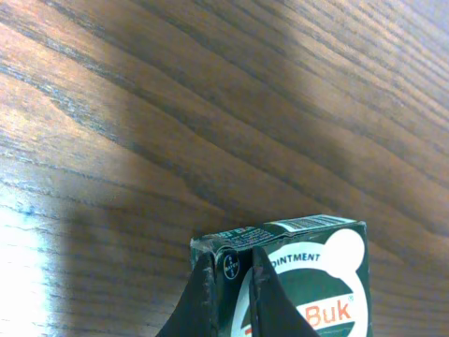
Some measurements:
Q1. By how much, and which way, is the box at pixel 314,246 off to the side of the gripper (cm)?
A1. 3.2 centimetres right.

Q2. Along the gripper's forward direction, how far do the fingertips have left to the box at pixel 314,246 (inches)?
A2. ~0.5 inches.

